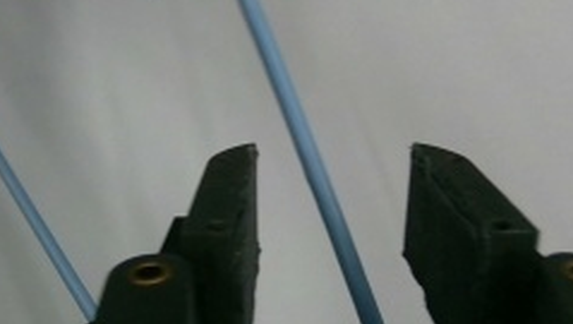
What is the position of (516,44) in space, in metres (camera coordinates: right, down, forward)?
(0.142, -0.073, 0.319)

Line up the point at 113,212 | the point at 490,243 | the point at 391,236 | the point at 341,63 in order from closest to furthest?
the point at 490,243, the point at 113,212, the point at 391,236, the point at 341,63

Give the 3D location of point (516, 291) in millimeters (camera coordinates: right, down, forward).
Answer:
(33, 19, 75)

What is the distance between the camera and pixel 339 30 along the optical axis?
0.968 ft

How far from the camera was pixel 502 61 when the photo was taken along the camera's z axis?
30.9cm

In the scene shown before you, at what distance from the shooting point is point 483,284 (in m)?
0.075

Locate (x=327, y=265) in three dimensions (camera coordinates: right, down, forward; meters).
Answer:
(0.018, 0.044, 0.226)

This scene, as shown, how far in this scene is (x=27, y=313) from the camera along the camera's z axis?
7.64 inches

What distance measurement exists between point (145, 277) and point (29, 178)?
0.172m

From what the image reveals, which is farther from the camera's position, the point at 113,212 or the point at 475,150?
the point at 475,150

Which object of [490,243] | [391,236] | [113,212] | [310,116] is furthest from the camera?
[310,116]

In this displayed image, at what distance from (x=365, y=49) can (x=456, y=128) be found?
0.218 ft

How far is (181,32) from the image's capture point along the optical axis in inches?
10.71

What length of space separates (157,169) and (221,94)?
0.052m

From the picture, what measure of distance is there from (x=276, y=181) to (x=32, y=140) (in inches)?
4.29

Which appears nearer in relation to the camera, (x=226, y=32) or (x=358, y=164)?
(x=358, y=164)

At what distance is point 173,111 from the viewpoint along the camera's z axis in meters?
0.248

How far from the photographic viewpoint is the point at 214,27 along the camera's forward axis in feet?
0.912

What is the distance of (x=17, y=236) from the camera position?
0.207 m

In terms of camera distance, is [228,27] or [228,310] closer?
[228,310]

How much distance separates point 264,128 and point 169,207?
61mm

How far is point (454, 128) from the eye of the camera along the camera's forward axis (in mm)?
277

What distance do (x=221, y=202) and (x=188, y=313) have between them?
0.024 metres
